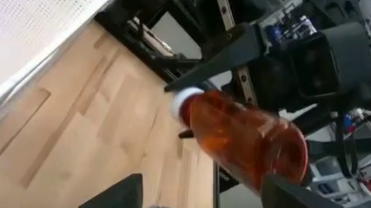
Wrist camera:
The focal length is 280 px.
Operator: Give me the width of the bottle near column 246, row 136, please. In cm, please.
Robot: 3.4 centimeters
